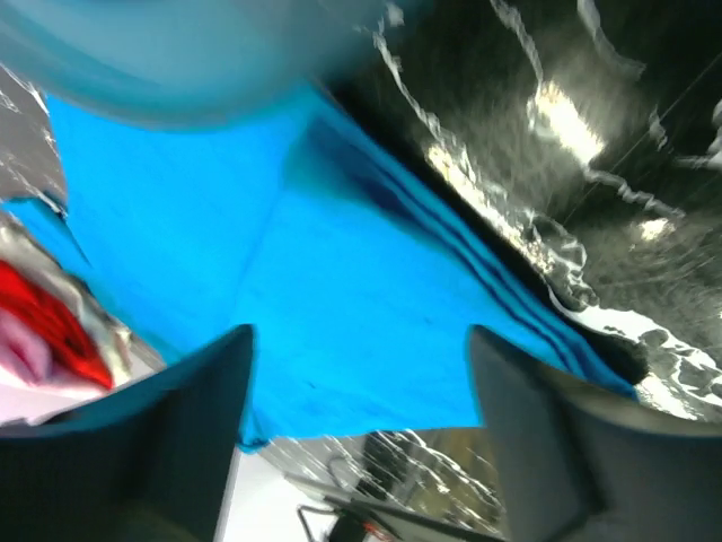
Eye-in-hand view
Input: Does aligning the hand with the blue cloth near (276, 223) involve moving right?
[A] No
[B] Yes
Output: A
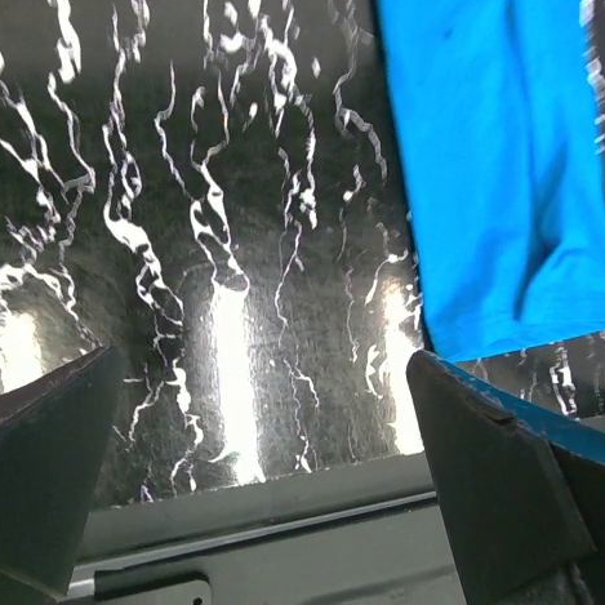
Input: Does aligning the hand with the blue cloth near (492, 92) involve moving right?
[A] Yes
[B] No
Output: A
